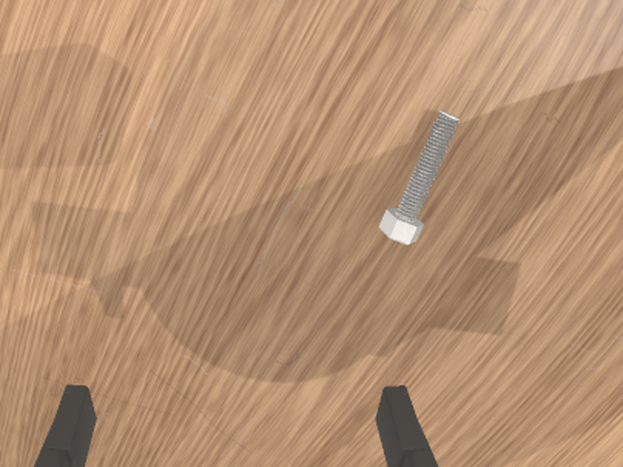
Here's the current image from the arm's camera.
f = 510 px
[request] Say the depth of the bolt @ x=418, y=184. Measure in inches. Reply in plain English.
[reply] Approximately 4.9 inches.
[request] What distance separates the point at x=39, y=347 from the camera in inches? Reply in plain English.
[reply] 6.3 inches from the camera.
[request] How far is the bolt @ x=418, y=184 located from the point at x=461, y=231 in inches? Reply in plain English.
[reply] Estimated: 0.9 inches.
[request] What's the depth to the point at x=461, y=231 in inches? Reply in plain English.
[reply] It's roughly 5.4 inches from the lens.
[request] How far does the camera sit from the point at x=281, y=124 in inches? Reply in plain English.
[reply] Depth: 5.0 inches.
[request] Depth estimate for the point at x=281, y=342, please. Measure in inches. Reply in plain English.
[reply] About 6.0 inches.
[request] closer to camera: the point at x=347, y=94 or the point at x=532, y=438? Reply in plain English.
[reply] The nearer one is the point at x=347, y=94.
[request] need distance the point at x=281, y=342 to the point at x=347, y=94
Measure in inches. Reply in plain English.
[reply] Around 3.0 inches.
